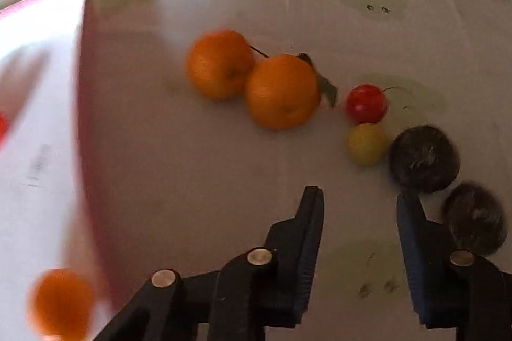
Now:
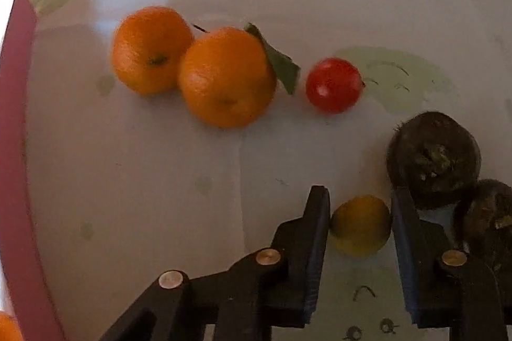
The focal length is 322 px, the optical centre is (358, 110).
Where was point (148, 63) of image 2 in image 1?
[224, 76]
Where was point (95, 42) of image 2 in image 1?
[161, 49]
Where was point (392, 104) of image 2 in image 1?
[401, 120]
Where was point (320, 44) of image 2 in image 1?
[348, 69]
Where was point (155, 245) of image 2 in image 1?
[217, 215]
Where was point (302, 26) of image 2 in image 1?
[334, 53]
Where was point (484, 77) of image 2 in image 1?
[474, 103]
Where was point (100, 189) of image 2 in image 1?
[170, 170]
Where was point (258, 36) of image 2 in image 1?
[309, 63]
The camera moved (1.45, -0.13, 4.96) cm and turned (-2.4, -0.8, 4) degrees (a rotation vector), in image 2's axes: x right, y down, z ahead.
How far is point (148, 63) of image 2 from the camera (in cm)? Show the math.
Same point in image 1: (224, 76)
Lens distortion: too large to triangulate
Estimated depth ≈ 10.8 cm
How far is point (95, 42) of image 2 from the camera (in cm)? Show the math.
Same point in image 1: (161, 49)
Lens distortion: too large to triangulate
Estimated depth ≈ 12.9 cm
